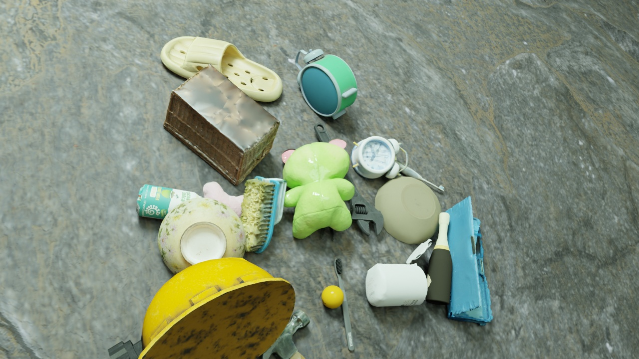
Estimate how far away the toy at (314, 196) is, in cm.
87.3
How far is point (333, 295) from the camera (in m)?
0.797
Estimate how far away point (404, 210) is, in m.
0.941
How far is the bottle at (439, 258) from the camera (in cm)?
91.5
